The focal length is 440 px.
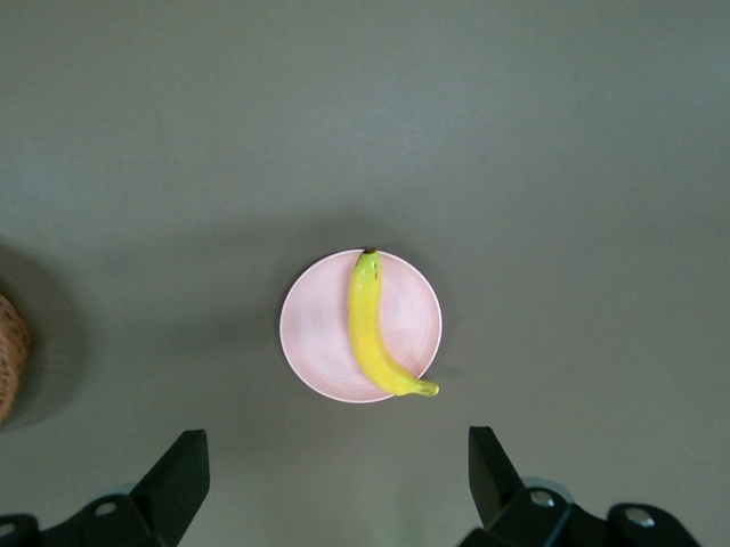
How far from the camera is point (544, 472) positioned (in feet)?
2.065

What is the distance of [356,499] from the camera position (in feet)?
2.034

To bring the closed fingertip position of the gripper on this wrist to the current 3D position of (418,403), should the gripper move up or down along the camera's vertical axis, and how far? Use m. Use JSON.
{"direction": "down", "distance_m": 0.113}

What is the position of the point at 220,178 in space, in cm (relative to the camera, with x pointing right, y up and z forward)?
(-17.0, 11.2, 50.8)

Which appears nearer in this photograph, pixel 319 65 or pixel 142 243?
pixel 319 65

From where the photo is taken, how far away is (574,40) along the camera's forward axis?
0.497 meters

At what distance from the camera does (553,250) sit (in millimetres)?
553

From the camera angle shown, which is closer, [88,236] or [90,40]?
[90,40]

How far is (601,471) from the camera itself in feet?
2.081

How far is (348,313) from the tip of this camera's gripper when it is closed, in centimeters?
36.5

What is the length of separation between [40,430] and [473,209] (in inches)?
24.40

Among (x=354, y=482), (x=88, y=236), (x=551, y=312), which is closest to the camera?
(x=88, y=236)

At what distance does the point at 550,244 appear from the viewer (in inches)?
21.71

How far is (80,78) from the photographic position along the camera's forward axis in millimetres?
475

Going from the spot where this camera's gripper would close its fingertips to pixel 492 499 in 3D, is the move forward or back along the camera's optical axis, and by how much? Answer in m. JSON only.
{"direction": "back", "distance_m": 0.044}

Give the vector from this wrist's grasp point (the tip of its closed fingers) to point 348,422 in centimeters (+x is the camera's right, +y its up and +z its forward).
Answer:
(-1.5, -13.8, 42.8)

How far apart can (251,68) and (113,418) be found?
1.538 feet

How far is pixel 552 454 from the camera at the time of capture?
0.623 meters

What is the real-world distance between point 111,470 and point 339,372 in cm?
33.7

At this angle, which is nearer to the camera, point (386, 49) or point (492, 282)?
point (386, 49)

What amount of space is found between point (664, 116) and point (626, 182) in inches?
3.38

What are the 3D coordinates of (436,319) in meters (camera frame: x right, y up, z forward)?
(0.085, -0.055, 0.549)

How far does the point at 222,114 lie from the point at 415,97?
0.218 m

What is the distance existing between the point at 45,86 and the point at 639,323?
2.524 ft

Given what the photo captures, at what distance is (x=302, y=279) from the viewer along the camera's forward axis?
52.7 centimetres

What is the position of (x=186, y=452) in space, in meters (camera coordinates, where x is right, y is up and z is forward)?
(-0.054, -0.053, 0.131)

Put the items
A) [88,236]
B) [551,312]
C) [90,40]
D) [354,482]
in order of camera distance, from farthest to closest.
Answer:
1. [354,482]
2. [551,312]
3. [88,236]
4. [90,40]
